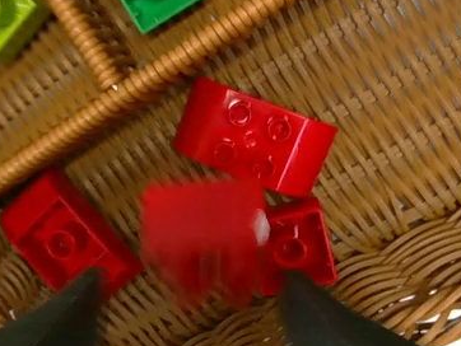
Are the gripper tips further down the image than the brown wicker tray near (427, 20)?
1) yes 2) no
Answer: 1)
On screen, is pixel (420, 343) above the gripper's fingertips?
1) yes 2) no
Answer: 2)
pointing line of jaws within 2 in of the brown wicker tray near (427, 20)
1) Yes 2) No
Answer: 2)
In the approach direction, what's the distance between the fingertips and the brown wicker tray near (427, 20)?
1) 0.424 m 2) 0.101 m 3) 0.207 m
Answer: 2)
